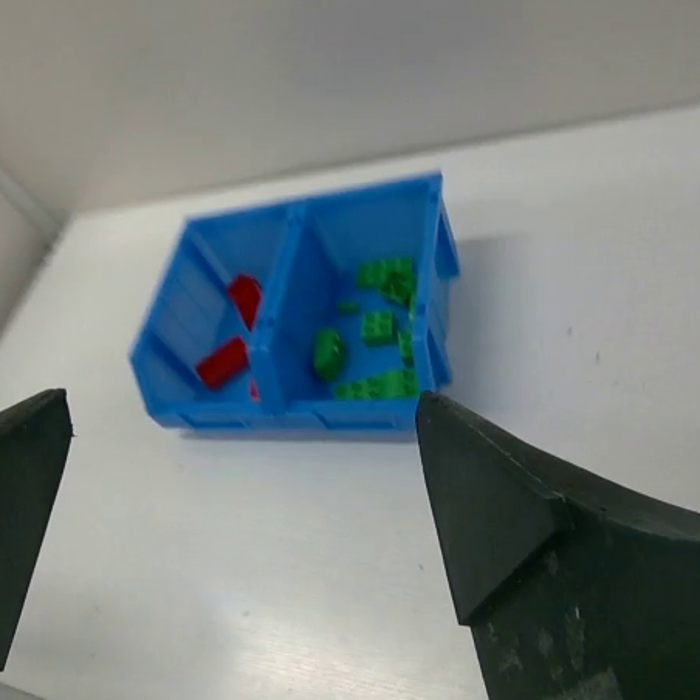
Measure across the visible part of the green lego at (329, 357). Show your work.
Physical size ≈ 5.4 cm
Edges: (329, 329), (329, 381)
Size in pixels = 381 − 329 = 52 px
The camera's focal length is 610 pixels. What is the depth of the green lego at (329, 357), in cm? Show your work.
Distance from the camera = focal length × physical size ÷ size in pixels = 610 × 5.4 ÷ 52 = 63.3 cm
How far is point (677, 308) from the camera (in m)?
0.524
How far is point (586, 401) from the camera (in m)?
0.510
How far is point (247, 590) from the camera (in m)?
0.539
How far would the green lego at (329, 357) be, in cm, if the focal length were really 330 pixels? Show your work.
Distance from the camera = focal length × physical size ÷ size in pixels = 330 × 5.4 ÷ 52 = 34.3 cm
